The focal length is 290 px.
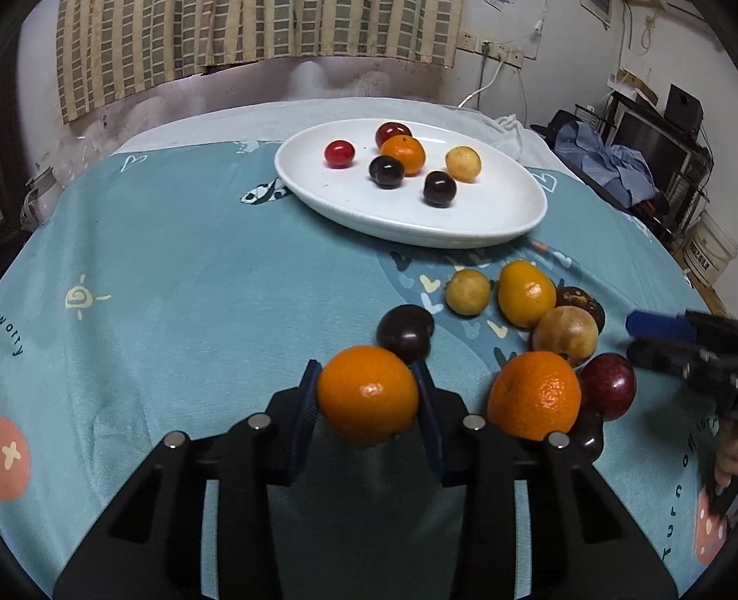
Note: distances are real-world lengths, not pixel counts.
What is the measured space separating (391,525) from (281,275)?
5.85 inches

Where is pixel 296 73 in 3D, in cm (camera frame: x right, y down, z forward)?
(-24.8, -77.6, 75.0)

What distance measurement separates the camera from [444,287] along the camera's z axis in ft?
0.587

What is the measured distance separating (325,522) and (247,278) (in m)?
0.141

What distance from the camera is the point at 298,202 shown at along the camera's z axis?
22.4cm

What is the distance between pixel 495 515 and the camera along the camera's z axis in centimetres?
4.6

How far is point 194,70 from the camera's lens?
1.712ft

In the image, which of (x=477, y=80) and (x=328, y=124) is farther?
(x=477, y=80)

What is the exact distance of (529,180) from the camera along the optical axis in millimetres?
251

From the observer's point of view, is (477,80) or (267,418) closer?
(267,418)

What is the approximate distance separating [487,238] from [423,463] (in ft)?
0.440

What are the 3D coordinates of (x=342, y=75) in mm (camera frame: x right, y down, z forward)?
(-93, -786, 798)

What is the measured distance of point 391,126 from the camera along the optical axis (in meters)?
0.276

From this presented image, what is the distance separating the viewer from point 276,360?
0.137 metres

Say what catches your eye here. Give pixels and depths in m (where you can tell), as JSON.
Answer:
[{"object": "plate", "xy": [483, 219], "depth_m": 0.231}, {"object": "orange", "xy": [368, 400], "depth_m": 0.091}, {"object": "tabletop", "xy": [186, 286], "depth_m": 0.160}, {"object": "shiny red plum", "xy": [609, 387]}, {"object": "tan-brown round fruit", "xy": [566, 335], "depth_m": 0.124}]

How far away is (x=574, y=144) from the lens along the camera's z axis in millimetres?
809

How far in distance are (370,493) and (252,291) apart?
127 millimetres

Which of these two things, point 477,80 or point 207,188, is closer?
point 207,188
